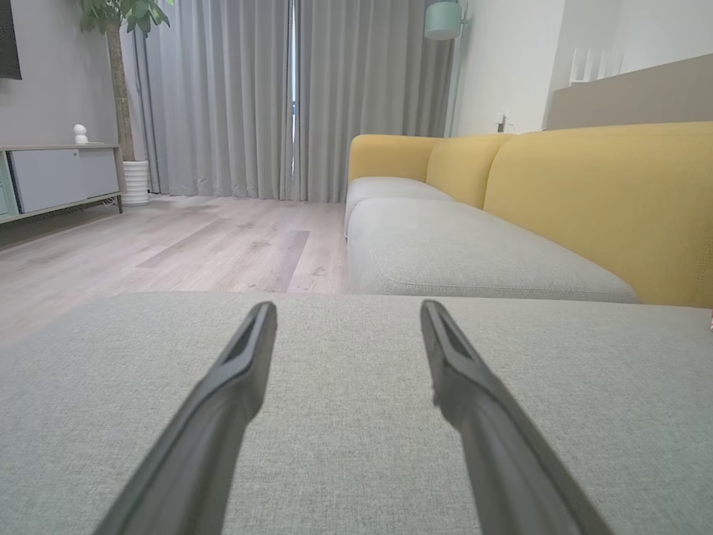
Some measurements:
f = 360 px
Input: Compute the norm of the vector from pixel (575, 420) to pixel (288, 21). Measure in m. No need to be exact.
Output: I get 3.9 metres.
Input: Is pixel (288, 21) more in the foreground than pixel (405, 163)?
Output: No
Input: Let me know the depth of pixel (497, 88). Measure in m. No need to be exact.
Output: Maybe 2.4 metres.
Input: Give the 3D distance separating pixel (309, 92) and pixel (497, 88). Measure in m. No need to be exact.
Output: Straight line: 1.8 metres.
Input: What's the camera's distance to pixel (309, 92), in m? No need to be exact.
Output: Roughly 3.5 metres from the viewpoint.
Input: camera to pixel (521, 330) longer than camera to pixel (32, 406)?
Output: Yes
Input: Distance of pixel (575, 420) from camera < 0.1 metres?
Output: No
